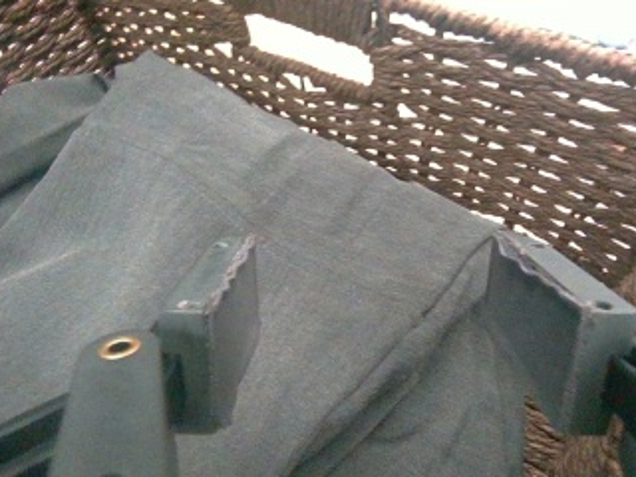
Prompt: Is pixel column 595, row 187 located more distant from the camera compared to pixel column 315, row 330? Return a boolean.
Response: true

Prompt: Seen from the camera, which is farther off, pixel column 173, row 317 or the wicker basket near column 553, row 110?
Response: The wicker basket near column 553, row 110 is more distant.

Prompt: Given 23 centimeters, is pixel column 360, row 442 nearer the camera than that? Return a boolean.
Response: true

